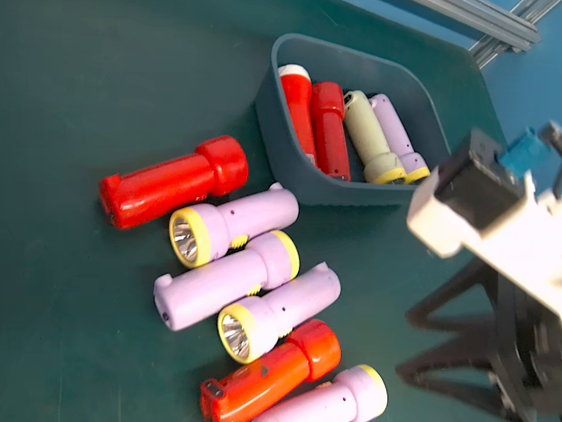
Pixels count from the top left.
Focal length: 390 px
**Question:** Give me the range from the camera to the surface at (244, 165). Measure in cm.
**Answer:** ~35.3 centimeters

**Question:** How much farther away does the surface at (246, 18) sit than the surface at (220, 373) (cm)?
**Answer:** ~17.6 centimeters

**Question:** How far away from the viewer does the surface at (89, 160) sit (cm)?
**Answer:** ~32.2 centimeters

**Question:** Is it the surface at (406, 159) or the surface at (239, 128) that's closer to the camera?
**Answer:** the surface at (239, 128)

**Question:** Depth of the surface at (293, 11) from the viewer (cm)?
**Answer:** ~54.1 centimeters

**Question:** How far are the surface at (246, 18) and the surface at (89, 160) from each other (cm)?
**Answer:** ~26.2 centimeters

**Question:** I want to know how far the surface at (220, 373) is from the surface at (244, 165). Measure in cm.
**Answer:** ~16.9 centimeters

